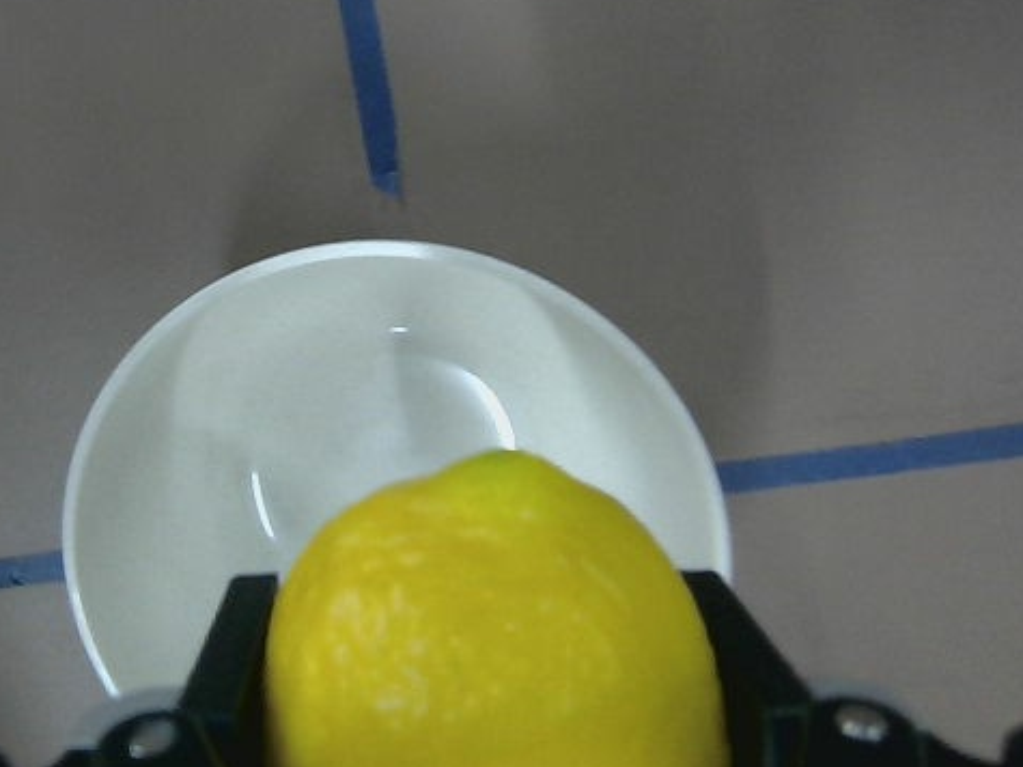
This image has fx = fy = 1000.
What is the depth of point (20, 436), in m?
0.308
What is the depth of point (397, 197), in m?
0.282
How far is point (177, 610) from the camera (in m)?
0.265
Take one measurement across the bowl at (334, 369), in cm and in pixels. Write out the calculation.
Actual size ≈ 13.9 cm
Edge pixels: (65, 500), (666, 383)
Size in pixels = √((666 − 65)² + (500 − 383)²) = 612 px
